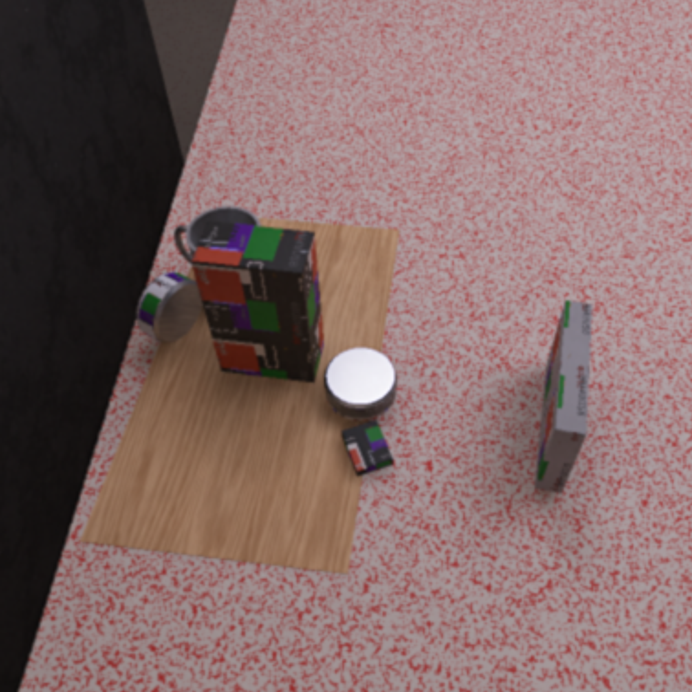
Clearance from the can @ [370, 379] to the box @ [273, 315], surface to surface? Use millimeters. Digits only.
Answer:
15
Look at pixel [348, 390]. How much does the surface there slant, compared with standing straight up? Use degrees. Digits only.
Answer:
88
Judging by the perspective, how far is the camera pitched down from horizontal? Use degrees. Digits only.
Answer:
52
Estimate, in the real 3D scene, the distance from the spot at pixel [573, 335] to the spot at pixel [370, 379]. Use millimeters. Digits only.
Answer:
232
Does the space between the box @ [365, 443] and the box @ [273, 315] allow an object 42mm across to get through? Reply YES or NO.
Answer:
YES.
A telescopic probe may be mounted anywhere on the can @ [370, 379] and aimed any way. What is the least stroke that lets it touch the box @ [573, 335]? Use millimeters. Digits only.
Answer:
170
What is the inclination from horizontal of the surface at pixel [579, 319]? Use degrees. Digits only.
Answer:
0
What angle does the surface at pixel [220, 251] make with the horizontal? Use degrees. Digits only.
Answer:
0
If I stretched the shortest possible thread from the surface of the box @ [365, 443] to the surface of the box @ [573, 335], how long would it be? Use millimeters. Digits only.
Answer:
155
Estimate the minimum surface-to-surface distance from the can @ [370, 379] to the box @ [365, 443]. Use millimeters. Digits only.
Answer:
8
